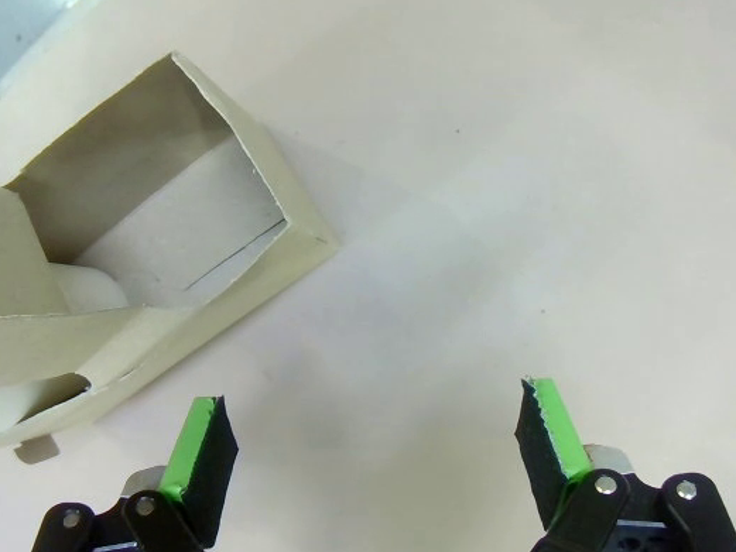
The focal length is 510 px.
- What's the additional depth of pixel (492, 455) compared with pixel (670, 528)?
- Looks like 0.151 meters.
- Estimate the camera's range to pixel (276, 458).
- It's about 0.245 meters away.
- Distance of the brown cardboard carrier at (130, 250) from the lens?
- Depth: 0.262 meters.
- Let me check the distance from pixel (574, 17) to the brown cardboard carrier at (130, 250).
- ~0.273 meters
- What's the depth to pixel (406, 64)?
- That's 0.246 meters.
